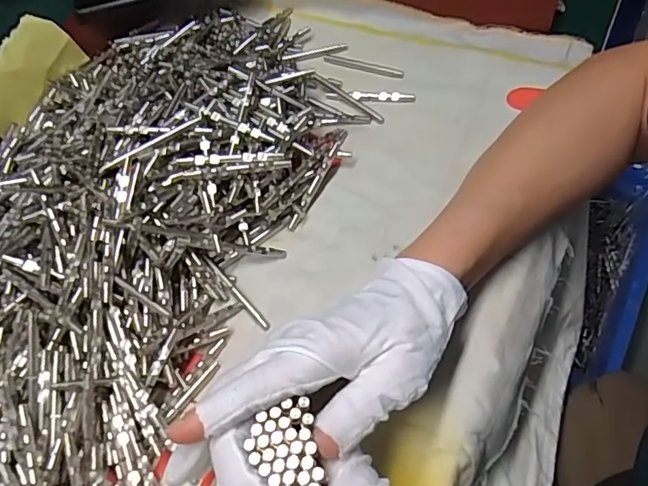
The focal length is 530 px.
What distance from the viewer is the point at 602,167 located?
0.984ft

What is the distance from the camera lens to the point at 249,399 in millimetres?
226

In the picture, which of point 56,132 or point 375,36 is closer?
point 56,132

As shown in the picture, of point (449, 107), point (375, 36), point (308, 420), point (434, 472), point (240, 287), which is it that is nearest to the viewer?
point (308, 420)

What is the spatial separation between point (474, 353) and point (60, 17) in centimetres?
53.6

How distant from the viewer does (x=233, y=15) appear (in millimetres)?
459

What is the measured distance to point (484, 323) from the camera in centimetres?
30.5

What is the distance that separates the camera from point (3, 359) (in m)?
0.29

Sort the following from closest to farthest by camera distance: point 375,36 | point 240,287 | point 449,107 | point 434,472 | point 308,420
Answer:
point 308,420 → point 434,472 → point 240,287 → point 449,107 → point 375,36

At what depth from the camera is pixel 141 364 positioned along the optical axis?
299 mm

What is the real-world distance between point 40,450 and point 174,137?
19.6cm

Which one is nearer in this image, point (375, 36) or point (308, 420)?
point (308, 420)

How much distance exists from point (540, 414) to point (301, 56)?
331mm

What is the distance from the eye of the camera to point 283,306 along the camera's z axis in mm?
328

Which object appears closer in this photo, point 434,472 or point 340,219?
point 434,472

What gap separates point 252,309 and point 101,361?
0.09 m

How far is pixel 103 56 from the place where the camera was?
0.46 meters

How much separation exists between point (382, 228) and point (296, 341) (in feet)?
0.43

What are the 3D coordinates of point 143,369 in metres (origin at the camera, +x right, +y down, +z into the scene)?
(-0.101, 0.071, 0.298)

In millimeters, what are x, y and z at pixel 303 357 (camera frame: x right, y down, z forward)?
(-9, 51, 233)

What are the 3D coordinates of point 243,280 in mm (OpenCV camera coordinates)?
(-52, 24, 341)

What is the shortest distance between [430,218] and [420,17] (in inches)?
7.74

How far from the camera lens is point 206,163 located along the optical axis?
33.9 cm
